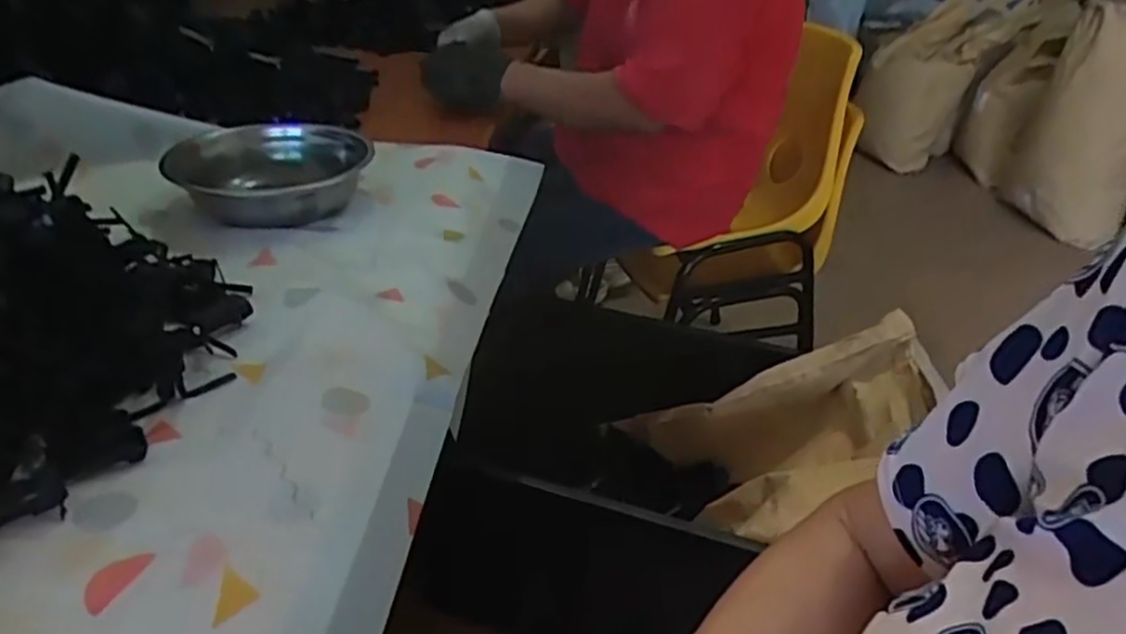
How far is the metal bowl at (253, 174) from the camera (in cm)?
78.7
